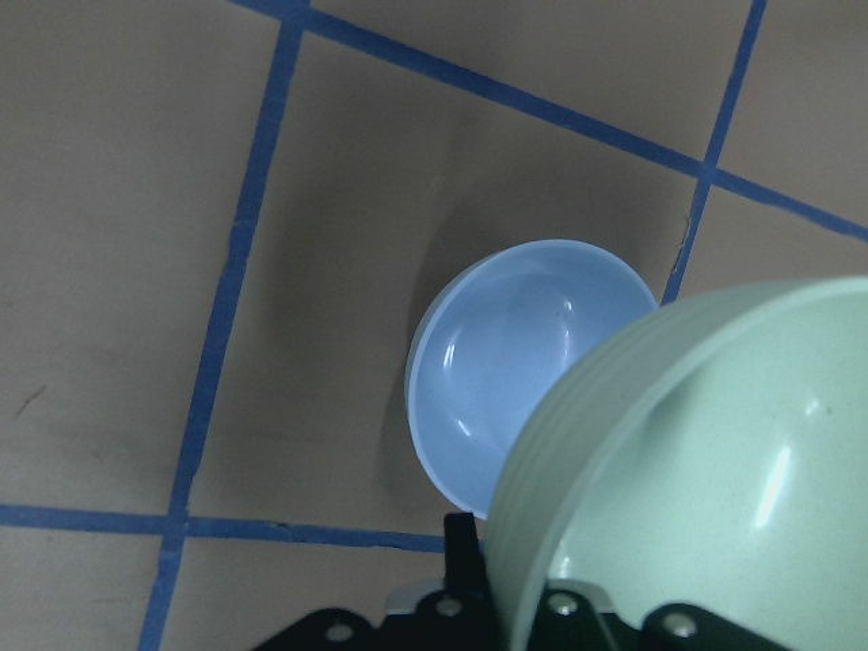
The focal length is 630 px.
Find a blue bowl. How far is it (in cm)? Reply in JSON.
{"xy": [509, 380], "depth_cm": 33.4}
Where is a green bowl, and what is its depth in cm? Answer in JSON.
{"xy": [705, 475], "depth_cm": 16.6}
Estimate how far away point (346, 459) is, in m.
0.323
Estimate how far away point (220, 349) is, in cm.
29.2
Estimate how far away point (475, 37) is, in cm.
30.3
